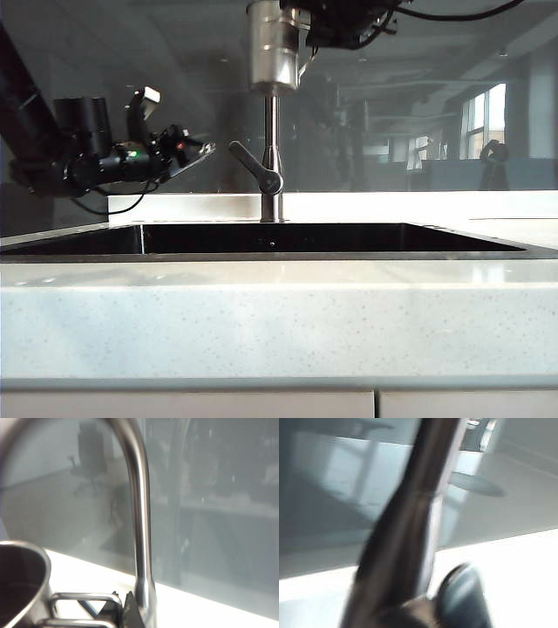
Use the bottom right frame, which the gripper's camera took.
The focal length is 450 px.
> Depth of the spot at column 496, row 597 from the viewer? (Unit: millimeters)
481 millimeters
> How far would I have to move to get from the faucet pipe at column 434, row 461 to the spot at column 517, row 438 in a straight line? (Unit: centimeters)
24.0 centimeters
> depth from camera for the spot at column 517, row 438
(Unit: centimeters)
43.8 centimeters
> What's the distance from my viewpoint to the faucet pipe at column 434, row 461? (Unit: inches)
8.7 inches
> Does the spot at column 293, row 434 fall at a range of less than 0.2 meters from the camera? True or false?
false
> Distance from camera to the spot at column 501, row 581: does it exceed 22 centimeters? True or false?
true
